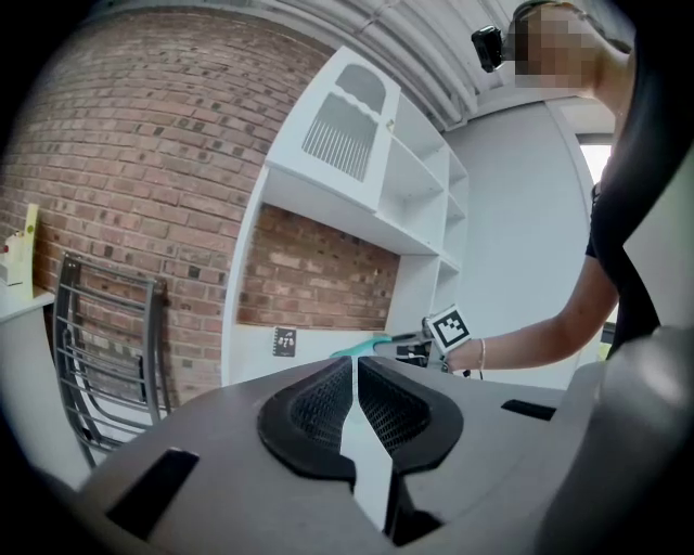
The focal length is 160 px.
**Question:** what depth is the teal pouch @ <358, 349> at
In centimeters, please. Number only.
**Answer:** 33.4

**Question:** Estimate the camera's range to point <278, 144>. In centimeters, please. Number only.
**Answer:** 27.4

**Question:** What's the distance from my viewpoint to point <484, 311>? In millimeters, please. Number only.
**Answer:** 748

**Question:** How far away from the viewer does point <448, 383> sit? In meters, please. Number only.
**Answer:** 0.062

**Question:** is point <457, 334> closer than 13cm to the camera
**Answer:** No.

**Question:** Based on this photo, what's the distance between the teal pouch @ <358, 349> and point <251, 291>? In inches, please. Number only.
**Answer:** 18.2

